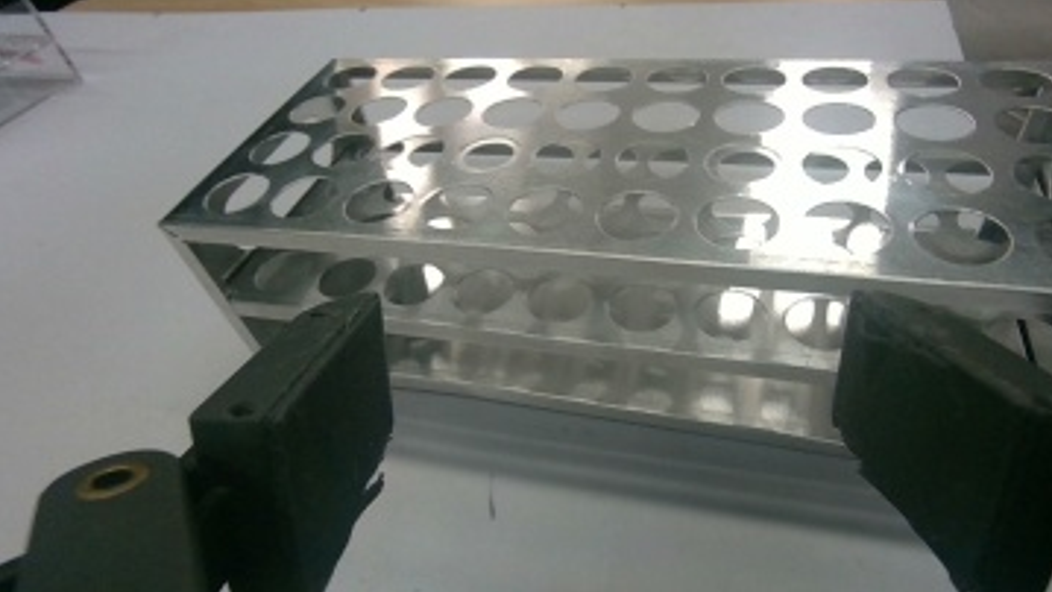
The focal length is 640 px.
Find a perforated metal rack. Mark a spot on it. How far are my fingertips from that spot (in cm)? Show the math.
Where the fingertips would meet: pixel (618, 374), depth ≈ 11.2 cm
Perforated metal rack: pixel (613, 224), depth ≈ 15.4 cm
Ahead = object depth - fingertip depth = 15.4 - 11.2 = 4.2 cm
Right of the fingertips ≈ 0.2 cm
Down from the fingertips ≈ -3.4 cm
Distance = √(ahead² + right² + down²) = √(4.2² + 0.2² + (-3.4)²) = 5.4 cm
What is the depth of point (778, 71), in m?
0.194
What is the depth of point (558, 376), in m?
0.194
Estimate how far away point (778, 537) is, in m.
0.170
